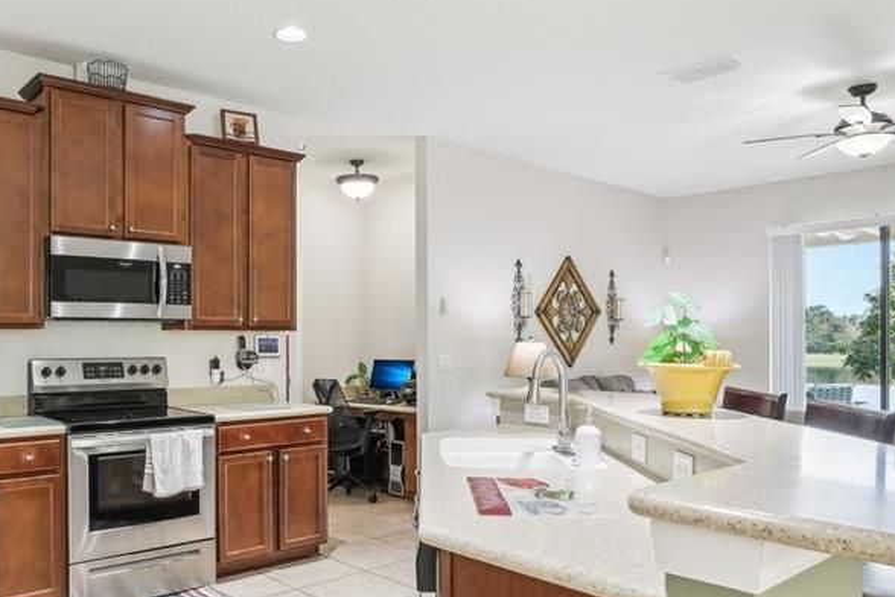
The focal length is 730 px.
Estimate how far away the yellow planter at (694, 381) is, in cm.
226.2
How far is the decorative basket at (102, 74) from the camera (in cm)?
371.5
